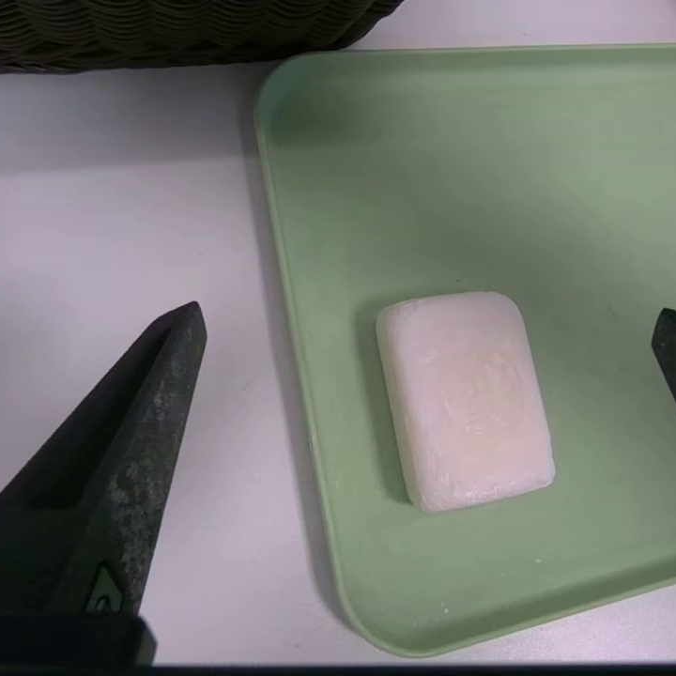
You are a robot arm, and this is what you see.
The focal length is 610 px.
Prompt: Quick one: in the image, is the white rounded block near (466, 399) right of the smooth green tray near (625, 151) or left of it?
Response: Left

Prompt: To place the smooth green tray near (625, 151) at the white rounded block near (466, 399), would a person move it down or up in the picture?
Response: Down

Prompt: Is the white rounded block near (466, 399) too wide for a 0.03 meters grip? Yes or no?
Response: Yes

